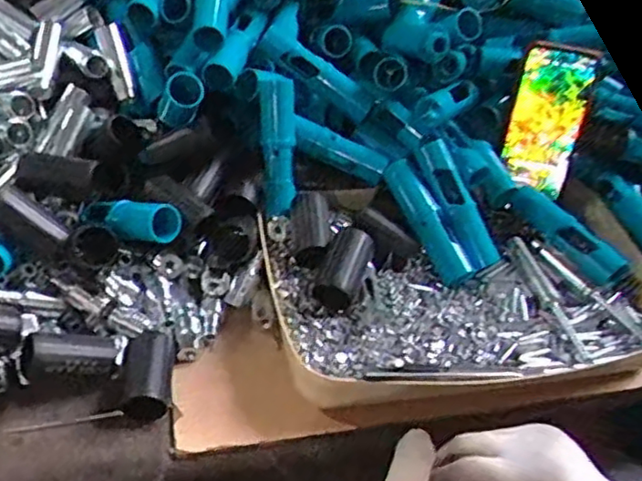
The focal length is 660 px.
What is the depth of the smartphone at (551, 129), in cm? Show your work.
Opposite edges: (569, 45), (532, 187)
Real size across the line of sight ≈ 14.3 cm
Size in the image = √((569 - 532)² + (187 - 45)²) = 147 px
Distance from the camera = focal length · real size / size in the image = 660 · 14.3 / 147 = 64.2 cm
